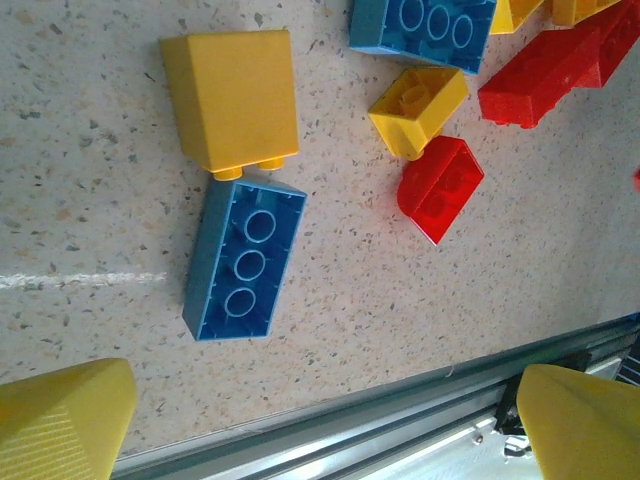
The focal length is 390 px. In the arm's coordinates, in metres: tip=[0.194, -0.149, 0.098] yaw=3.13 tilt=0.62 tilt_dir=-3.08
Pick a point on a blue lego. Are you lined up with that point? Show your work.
Blue lego: at (245, 255)
Spot straight below the gripper: (215, 267)
Offset right in the image ~ 0.013 m
Offset up in the image ~ 0.001 m
Image right, in the arm's axes = (cos(yaw), sin(yaw)) = (cos(3.13), sin(3.13)) = (-1.000, 0.012)
Image up, in the arm's axes = (-sin(yaw), cos(yaw)) = (-0.012, -1.000)
Move = offset right * image right + offset up * image up = 0.013 * (-1.000, 0.012) + 0.001 * (-0.012, -1.000) = (-0.013, -0.001) m
Target = tip + move = (0.194, -0.149) + (-0.013, -0.001) = (0.181, -0.150) m
Length of the move = sqrt((-0.013)**2 + (-0.001)**2) = 0.013 m
Lined up (within 0.02 m)? 0.013 < 0.02, so yes
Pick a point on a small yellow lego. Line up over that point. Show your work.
Small yellow lego: at (419, 109)
Spot straight below the gripper: (215, 267)
Offset right in the image ~ 0.095 m
Offset up in the image ~ 0.051 m
Image right, in the arm's axes = (cos(yaw), sin(yaw)) = (cos(3.13), sin(3.13)) = (-1.000, 0.012)
Image up, in the arm's axes = (-sin(yaw), cos(yaw)) = (-0.012, -1.000)
Move = offset right * image right + offset up * image up = 0.095 * (-1.000, 0.012) + 0.051 * (-0.012, -1.000) = (-0.096, -0.050) m
Target = tip + move = (0.194, -0.149) + (-0.096, -0.050) = (0.098, -0.199) m
Length of the move = sqrt((-0.096)**2 + (-0.050)**2) = 0.108 m
Lined up already (within 0.02 m)? 0.108 >= 0.02, so no
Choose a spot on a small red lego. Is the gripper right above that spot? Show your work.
Small red lego: at (440, 189)
Spot straight below the gripper: (215, 267)
Offset right in the image ~ 0.119 m
Offset up in the image ~ 0.010 m
Image right, in the arm's axes = (cos(yaw), sin(yaw)) = (cos(3.13), sin(3.13)) = (-1.000, 0.012)
Image up, in the arm's axes = (-sin(yaw), cos(yaw)) = (-0.012, -1.000)
Move = offset right * image right + offset up * image up = 0.119 * (-1.000, 0.012) + 0.010 * (-0.012, -1.000) = (-0.119, -0.009) m
Target = tip + move = (0.194, -0.149) + (-0.119, -0.009) = (0.075, -0.158) m
Length of the move = sqrt((-0.119)**2 + (-0.009)**2) = 0.119 m
Lined up (within 0.02 m)? 0.119 >= 0.02, so no
